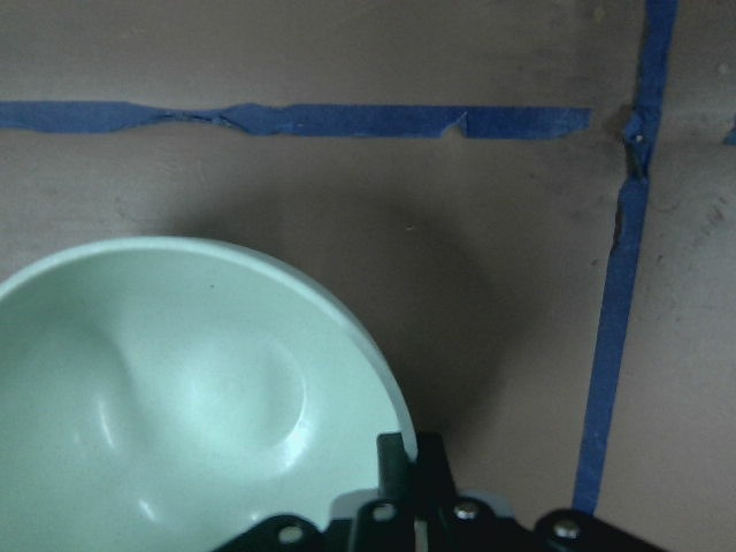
Tell me the distance from the camera to the green bowl at (174, 381). Use inches. Round it. 7 inches.
What is the depth value of the spot at pixel (558, 429)? Use inches. Round it. 8 inches.
What's the additional depth of the spot at pixel (630, 470) compared with the spot at pixel (475, 183)? Use inches. Round it. 1 inch.
Find the depth of the spot at pixel (406, 255). Use inches. Round it. 7 inches.
How far away from the viewer does the spot at pixel (32, 222) sit? Use inches. Round it. 7 inches.
Measure the straight-line distance from the spot at pixel (269, 485) to the green bowl at (174, 381). Use inches. Round it. 2 inches.
